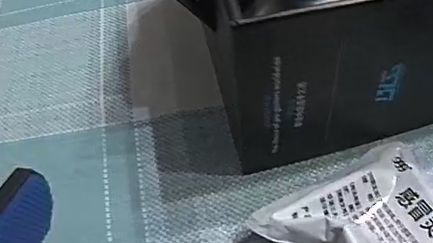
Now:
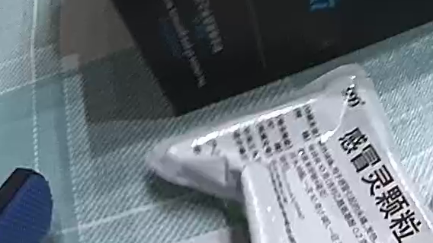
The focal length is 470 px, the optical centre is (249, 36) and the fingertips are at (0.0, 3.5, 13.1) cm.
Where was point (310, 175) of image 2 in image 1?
[378, 227]
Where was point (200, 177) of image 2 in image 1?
[301, 236]
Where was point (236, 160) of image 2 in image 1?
[331, 220]
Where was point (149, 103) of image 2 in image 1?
[221, 161]
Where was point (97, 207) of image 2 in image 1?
out of view
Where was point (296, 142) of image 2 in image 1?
[364, 203]
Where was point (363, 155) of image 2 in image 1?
[417, 208]
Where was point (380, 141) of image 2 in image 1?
[429, 196]
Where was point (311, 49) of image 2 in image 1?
[366, 130]
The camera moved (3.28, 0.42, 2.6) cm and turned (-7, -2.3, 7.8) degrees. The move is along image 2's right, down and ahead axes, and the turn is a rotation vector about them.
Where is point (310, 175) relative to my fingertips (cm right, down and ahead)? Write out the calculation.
Match in image 1: (378, 227)
Lens distortion: too large to triangulate
Depth ≈ 11.8 cm
Right of the camera = (x - centre x) · depth / focal length = (310 - 249) · 11.8 / 470 = 1.5 cm
Down from the camera = (y - centre y) · depth / focal length = (175 - 36) · 11.8 / 470 = 3.5 cm
From the fingertips = (right, down, depth) - fingertips = (1.5, 3.5, 11.8) - (0.0, 3.5, 13.1) = (1.5, 0.0, -1.3) cm
Between the fingers? yes
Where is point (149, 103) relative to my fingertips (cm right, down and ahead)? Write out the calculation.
Match in image 1: (221, 161)
Lens distortion: small
Corrected for the turn = (221, 161) rotated by (7, 2.3, -7.8) degrees = (253, 103)
Parallax in x = 253 - 149 = 104 px
Pixels from centre = 253 - 249 = 4 px
Depth = (focal length · move right - pixels from centre · move ahead) / parallax = (470 · 3.28 - 4 · 2.6) / 104 = (1541.6 - 10.4) / 104 = 1531.2 / 104 = 14.7 cm
Right of the camera = (x - centre x) · depth / focal length = (149 - 249) · 14.7 / 470 = -3.1 cm
Down from the camera = (y - centre y) · depth / focal length = (103 - 36) · 14.7 / 470 = 2.1 cm
From the fingertips = (right, down, depth) - fingertips = (-3.1, 2.1, 14.7) - (0.0, 3.5, 13.1) = (-3.1, -1.4, 1.6) cm
Between the fingers? no
